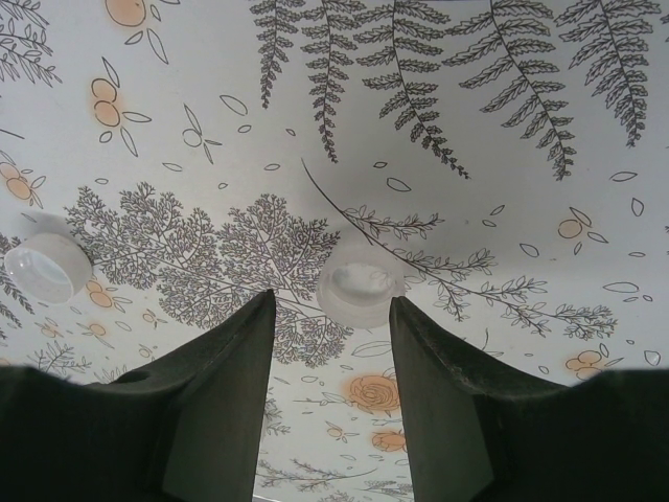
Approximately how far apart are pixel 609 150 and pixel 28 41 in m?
0.186

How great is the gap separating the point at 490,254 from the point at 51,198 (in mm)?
176

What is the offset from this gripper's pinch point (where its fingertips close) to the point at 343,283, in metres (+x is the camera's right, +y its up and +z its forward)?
(0.004, 0.005, 0.016)

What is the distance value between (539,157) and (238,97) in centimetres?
9.6

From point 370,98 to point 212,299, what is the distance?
0.112 meters

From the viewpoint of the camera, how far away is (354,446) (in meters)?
0.227

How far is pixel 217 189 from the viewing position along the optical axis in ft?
0.498

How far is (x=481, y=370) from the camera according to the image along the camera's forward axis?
79 millimetres

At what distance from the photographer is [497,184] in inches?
5.20

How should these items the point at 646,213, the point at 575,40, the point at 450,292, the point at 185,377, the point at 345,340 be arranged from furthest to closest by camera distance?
the point at 345,340
the point at 450,292
the point at 646,213
the point at 575,40
the point at 185,377

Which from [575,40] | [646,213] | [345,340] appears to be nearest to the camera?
[575,40]

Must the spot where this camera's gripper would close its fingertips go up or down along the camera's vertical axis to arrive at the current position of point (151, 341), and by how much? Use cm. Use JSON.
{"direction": "down", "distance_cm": 2.8}

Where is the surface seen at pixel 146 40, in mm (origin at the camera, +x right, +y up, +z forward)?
(-59, 65, 127)

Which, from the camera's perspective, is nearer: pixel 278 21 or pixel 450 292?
pixel 278 21

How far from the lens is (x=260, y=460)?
0.255m

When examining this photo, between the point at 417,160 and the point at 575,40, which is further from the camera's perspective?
the point at 417,160

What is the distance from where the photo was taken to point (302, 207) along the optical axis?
0.150 meters

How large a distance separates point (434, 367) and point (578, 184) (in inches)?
3.32

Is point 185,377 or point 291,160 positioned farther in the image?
point 291,160

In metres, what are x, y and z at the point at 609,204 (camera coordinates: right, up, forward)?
(0.086, 0.014, 0.129)

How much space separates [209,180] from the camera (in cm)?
15.0

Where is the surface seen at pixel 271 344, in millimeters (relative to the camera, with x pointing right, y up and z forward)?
(-22, -32, 139)

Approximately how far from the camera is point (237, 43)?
0.402 feet

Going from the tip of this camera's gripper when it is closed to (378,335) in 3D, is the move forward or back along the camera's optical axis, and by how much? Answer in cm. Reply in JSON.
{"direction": "forward", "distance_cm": 2.8}

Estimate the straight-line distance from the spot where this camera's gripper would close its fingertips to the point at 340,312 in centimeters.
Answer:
2.3

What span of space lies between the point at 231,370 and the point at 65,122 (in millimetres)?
121

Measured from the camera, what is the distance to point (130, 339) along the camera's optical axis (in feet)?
0.693
